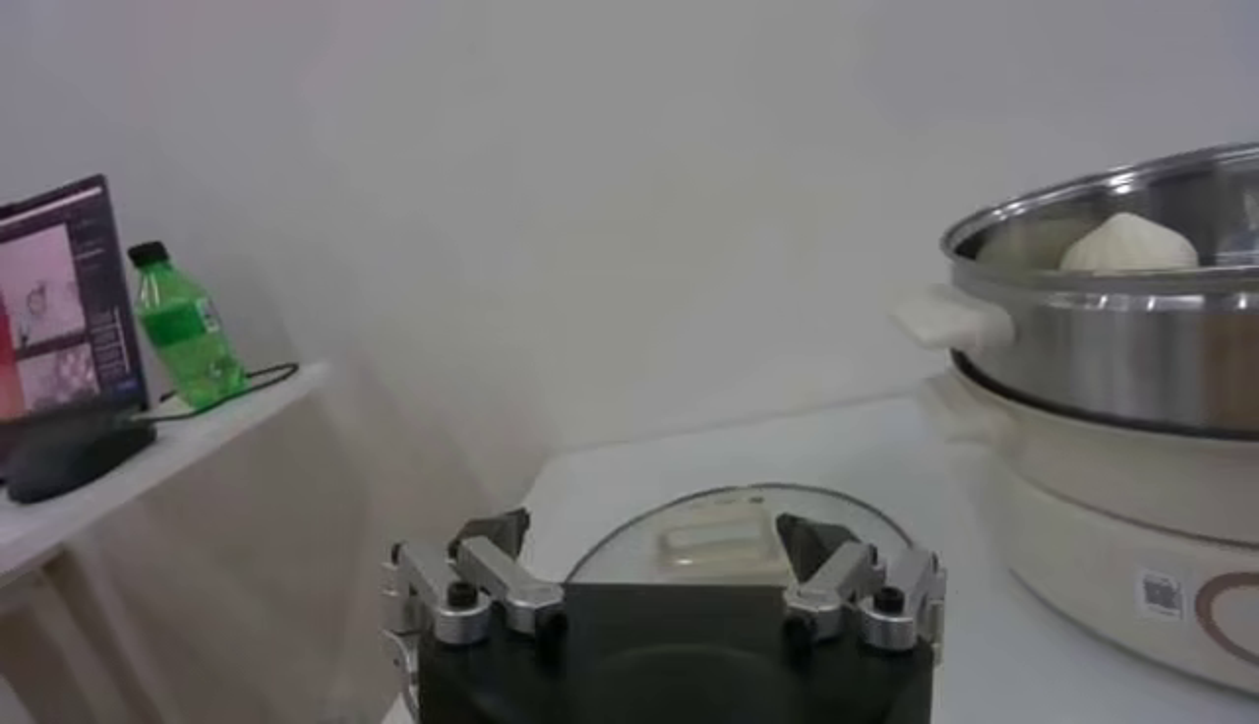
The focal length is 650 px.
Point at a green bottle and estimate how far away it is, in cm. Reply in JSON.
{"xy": [178, 313], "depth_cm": 61.8}
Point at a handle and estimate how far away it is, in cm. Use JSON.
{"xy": [951, 319], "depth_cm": 35.0}
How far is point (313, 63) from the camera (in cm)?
72.0
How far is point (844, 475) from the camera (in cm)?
60.0
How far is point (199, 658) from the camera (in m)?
1.138
